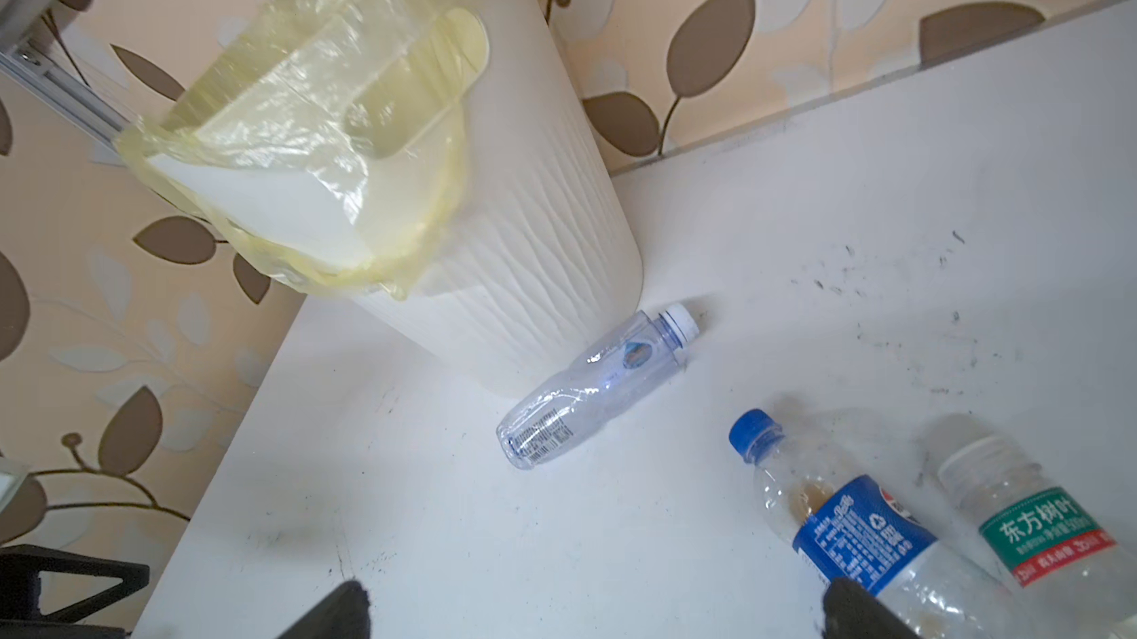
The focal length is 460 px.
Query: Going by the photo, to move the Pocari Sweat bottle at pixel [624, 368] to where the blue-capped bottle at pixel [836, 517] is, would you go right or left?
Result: right
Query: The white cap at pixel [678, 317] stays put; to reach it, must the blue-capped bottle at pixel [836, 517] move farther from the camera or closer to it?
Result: farther
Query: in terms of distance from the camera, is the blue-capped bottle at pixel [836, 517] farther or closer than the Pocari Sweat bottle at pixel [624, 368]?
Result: closer
